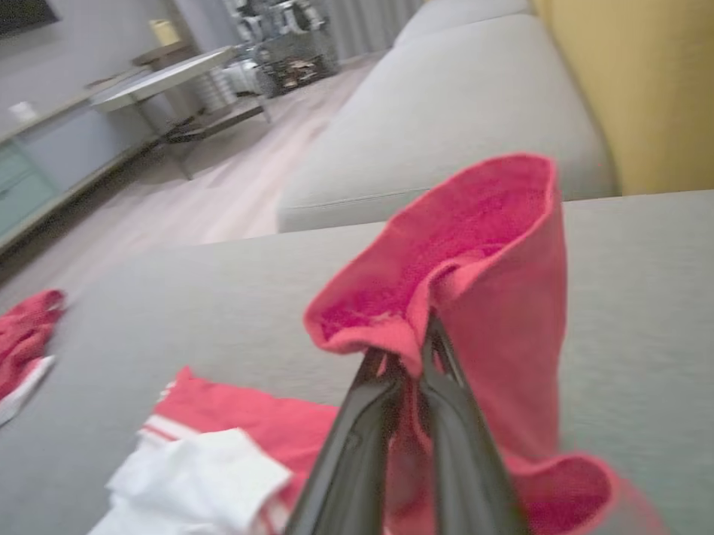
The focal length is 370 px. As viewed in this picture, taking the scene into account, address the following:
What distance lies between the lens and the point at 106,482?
0.288 meters

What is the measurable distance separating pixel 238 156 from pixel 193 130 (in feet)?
2.611

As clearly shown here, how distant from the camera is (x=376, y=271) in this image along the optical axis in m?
0.113

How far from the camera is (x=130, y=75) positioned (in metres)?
2.577

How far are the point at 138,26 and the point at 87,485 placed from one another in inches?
140.09

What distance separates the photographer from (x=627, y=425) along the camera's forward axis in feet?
0.594

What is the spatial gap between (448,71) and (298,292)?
0.740 metres

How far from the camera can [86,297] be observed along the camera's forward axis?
22.66 inches

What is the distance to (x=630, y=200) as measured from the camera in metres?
0.341

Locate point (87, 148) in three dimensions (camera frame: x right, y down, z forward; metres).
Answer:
(-1.481, -0.655, 2.268)

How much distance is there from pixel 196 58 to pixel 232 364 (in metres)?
2.390

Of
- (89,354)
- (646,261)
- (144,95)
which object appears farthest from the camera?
(144,95)

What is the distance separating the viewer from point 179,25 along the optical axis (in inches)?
117.58

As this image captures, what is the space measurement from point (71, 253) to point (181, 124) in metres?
1.502

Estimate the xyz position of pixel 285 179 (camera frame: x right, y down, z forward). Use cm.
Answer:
(-31.0, -38.7, 173.2)

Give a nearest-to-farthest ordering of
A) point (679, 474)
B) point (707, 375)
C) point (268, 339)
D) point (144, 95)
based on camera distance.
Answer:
point (679, 474) < point (707, 375) < point (268, 339) < point (144, 95)

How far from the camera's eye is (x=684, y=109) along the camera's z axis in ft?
1.194

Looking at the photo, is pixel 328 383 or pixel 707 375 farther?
pixel 328 383

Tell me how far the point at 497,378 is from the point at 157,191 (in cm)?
239.5

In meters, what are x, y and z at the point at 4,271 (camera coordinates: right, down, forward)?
(-1.776, 0.025, 2.045)

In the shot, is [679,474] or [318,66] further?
[318,66]

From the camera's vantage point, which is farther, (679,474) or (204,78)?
(204,78)

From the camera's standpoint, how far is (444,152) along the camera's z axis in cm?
58.4
